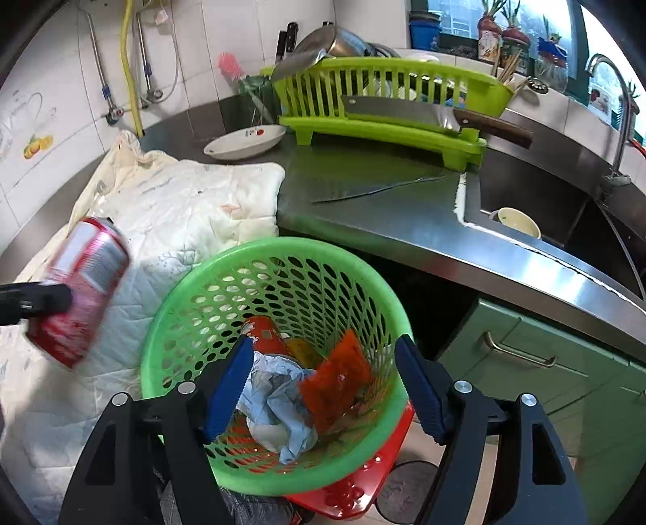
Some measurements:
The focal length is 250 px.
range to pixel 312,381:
223 mm
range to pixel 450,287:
265 mm
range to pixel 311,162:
387 mm
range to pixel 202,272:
276 mm
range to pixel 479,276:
216 mm
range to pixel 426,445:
609 mm
